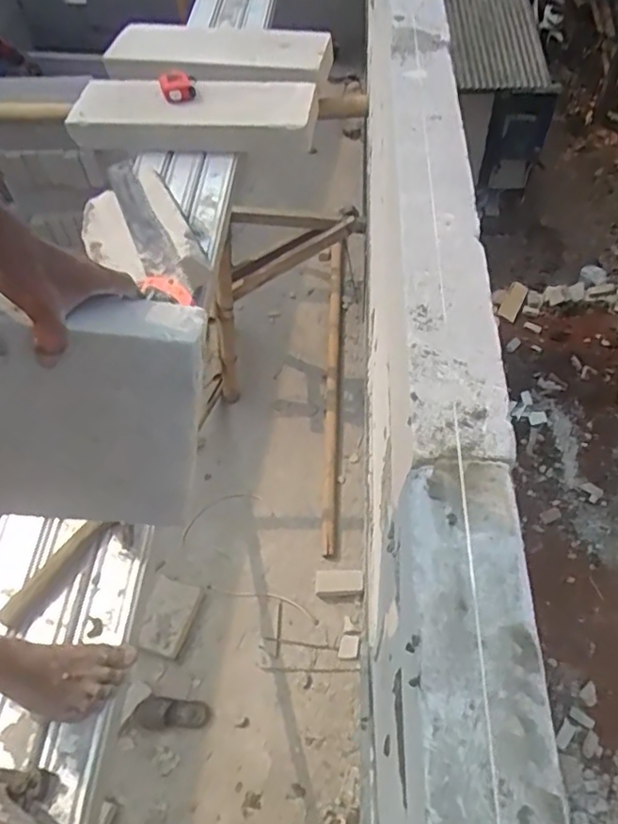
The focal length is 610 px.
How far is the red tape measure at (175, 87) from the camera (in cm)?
150.9
